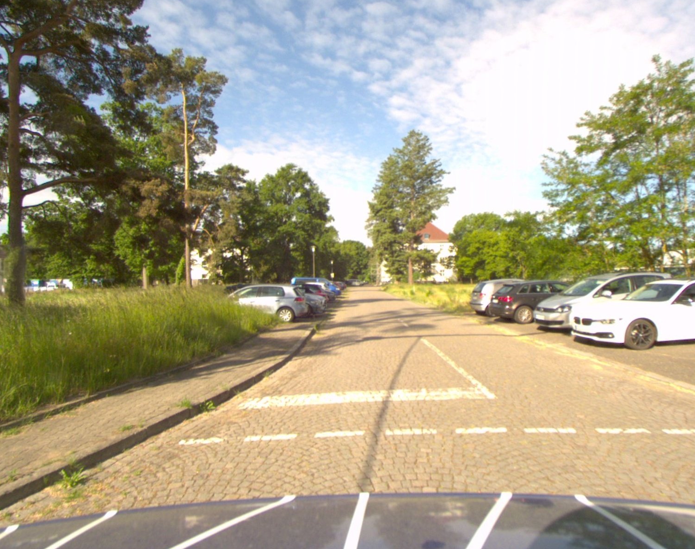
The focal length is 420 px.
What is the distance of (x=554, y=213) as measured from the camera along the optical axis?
20.9 meters

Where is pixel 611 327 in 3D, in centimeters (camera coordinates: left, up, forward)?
(-560, -114, 869)

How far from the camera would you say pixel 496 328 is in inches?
571

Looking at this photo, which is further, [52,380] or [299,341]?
[299,341]

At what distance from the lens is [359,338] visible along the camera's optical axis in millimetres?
12283

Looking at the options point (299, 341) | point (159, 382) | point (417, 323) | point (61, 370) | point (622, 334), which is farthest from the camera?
point (417, 323)

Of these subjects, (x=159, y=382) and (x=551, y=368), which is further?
(x=551, y=368)

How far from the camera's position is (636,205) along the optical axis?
53.5ft

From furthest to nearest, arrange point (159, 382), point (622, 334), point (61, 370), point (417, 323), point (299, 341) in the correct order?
1. point (417, 323)
2. point (299, 341)
3. point (622, 334)
4. point (159, 382)
5. point (61, 370)

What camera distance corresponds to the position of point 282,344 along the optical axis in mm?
10814

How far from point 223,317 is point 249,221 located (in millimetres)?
68725

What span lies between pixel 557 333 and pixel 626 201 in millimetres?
11318

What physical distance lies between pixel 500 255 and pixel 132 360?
73.7 m

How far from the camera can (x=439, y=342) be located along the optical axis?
11.1 m

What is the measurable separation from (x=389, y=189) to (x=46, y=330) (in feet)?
244

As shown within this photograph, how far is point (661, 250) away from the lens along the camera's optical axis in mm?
18118

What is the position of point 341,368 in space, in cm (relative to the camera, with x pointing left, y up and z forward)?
(12, -184, 813)

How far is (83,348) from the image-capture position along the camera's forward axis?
6342 millimetres

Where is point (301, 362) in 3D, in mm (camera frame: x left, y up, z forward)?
(982, -1908, 9113)

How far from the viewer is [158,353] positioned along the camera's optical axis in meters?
7.63

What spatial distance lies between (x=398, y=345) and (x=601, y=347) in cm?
451

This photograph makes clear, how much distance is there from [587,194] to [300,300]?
1436cm

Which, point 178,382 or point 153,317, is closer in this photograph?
point 178,382
